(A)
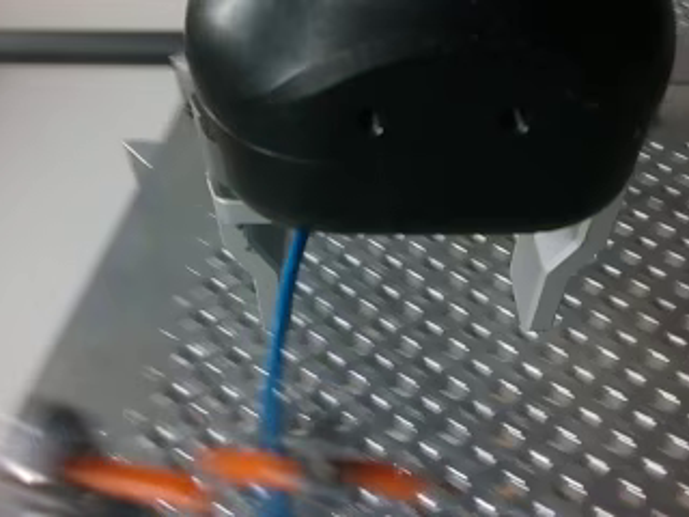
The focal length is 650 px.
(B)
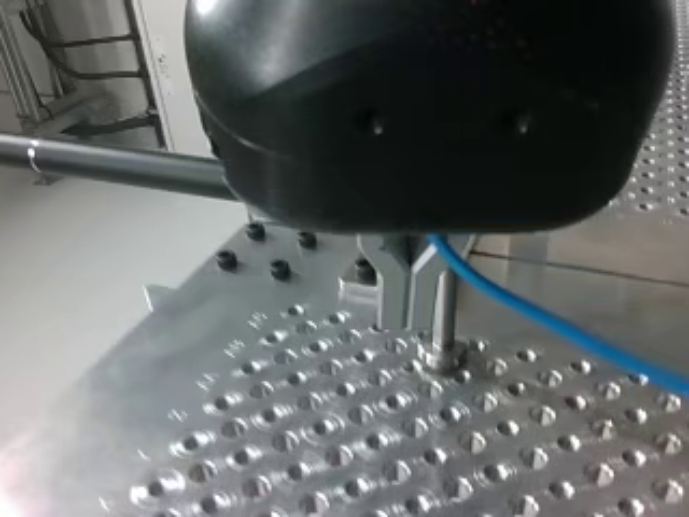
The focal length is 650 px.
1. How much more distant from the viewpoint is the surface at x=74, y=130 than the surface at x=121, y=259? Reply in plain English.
The depth offset of the surface at x=74, y=130 relative to the surface at x=121, y=259 is 47.9 cm.
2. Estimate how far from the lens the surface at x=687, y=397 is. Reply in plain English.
In camera coordinates, the surface at x=687, y=397 has a depth of 22.8 cm.
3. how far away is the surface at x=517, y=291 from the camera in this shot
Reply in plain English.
Relative to the camera, the surface at x=517, y=291 sits at a depth of 29.0 cm.
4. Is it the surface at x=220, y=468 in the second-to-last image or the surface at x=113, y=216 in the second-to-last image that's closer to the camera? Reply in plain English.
Looking at the surface at x=220, y=468 in the second-to-last image and the surface at x=113, y=216 in the second-to-last image, the camera sits closer to the surface at x=220, y=468 in the second-to-last image.
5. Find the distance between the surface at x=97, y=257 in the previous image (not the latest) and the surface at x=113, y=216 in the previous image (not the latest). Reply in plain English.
The vector from the surface at x=97, y=257 in the previous image (not the latest) to the surface at x=113, y=216 in the previous image (not the latest) has a length of 4.3 cm.
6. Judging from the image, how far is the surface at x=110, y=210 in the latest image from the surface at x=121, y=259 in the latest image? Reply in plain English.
The distance from the surface at x=110, y=210 in the latest image to the surface at x=121, y=259 in the latest image is 28.4 cm.
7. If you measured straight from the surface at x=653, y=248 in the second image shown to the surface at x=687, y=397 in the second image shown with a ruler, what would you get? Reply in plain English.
The distance of the surface at x=653, y=248 in the second image shown from the surface at x=687, y=397 in the second image shown is about 10.4 cm.
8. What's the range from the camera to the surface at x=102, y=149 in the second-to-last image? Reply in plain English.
The surface at x=102, y=149 in the second-to-last image is at a depth of 41.0 cm.
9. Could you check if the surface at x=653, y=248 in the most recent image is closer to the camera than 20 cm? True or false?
False.
